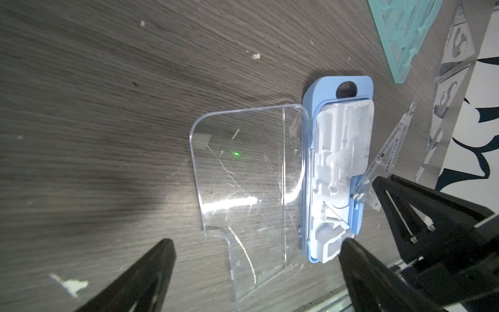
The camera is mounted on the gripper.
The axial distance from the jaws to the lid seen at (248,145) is 67 mm.
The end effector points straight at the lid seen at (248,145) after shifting 3 mm left and 27 mm up.
